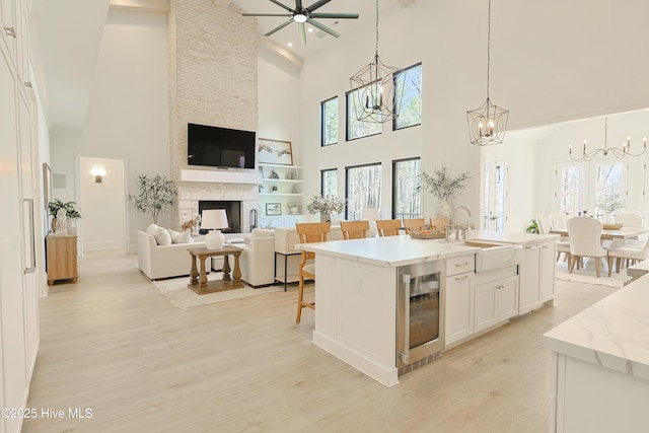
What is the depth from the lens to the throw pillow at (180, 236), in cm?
587.5
